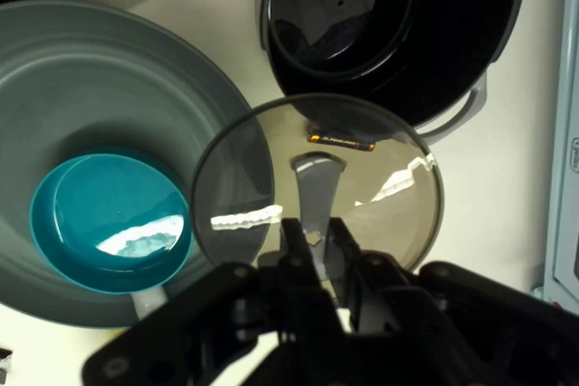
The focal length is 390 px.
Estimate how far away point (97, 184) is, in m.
0.292
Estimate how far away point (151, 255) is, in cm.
31.9
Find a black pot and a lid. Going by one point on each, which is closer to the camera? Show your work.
Black pot: pixel (442, 41), depth ≈ 22.4 cm
Lid: pixel (346, 166), depth ≈ 16.2 cm
Comparison: 16.2 < 22.4
Closer to the camera: lid
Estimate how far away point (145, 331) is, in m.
0.095
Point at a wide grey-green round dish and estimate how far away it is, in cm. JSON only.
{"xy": [51, 79], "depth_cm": 25.6}
